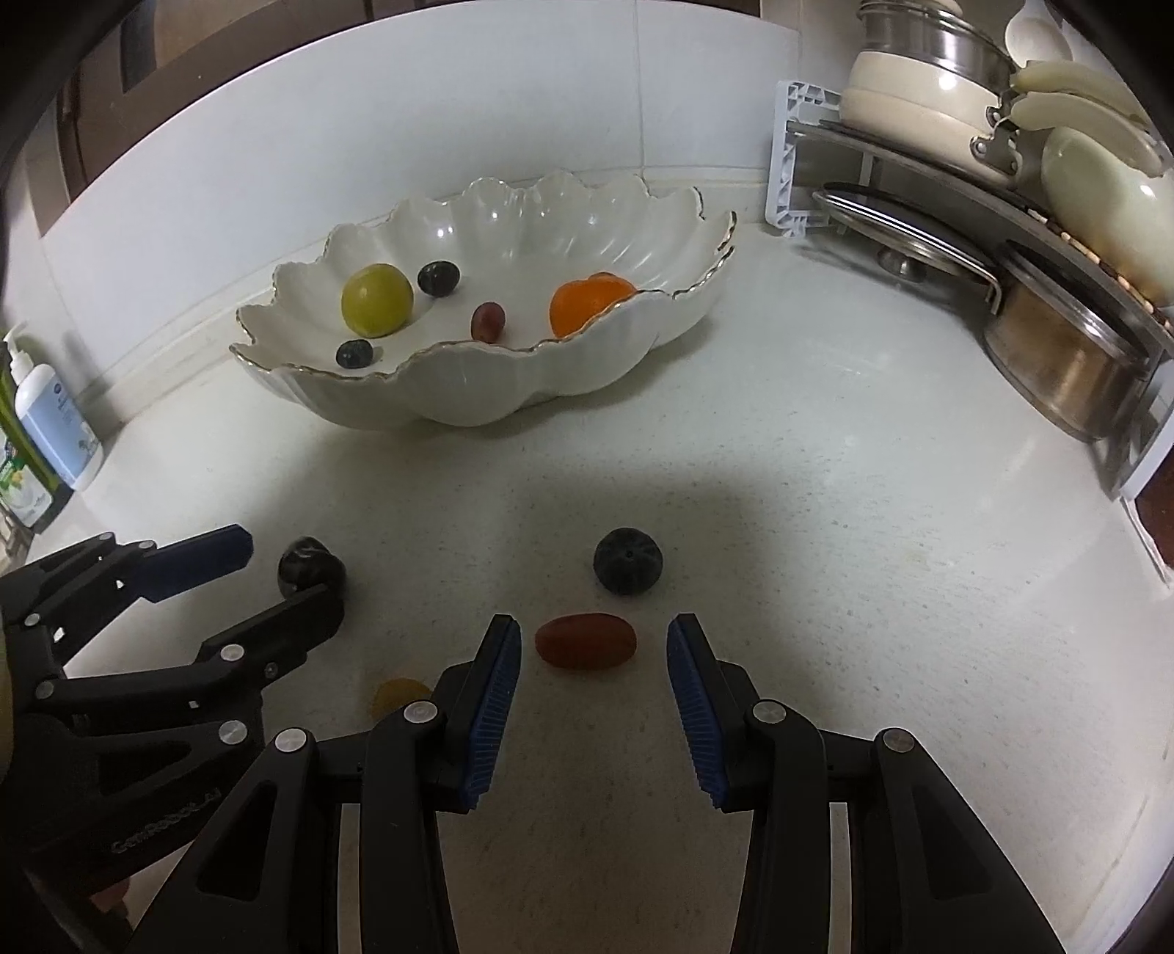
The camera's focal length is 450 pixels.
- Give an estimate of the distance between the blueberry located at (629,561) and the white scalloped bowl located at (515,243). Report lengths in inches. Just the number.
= 11.1
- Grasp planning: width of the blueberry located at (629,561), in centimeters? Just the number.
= 2.2
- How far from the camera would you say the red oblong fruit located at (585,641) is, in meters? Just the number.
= 0.128
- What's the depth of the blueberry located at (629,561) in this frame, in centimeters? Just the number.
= 14.3
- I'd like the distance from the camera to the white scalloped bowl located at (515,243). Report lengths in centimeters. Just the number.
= 30.5
